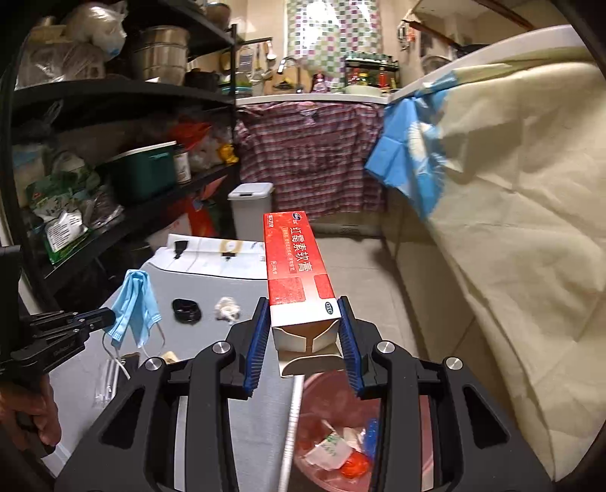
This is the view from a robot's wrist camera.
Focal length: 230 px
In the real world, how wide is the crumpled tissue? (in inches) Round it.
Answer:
2 inches
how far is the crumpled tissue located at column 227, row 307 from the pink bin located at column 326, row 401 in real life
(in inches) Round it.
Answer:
10 inches
